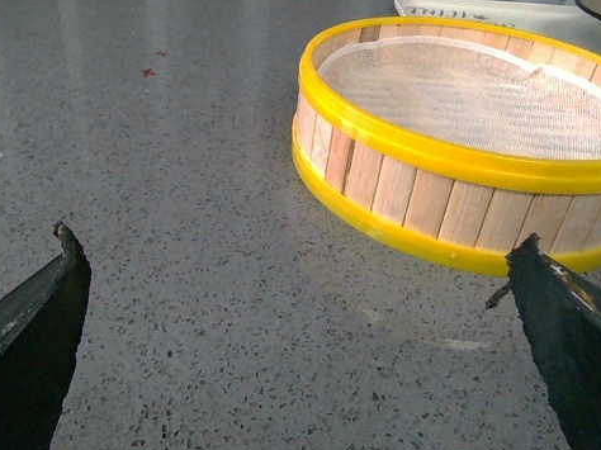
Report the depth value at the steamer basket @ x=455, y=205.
240 mm
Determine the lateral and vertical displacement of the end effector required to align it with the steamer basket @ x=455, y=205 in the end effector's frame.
89 mm right and 71 mm down
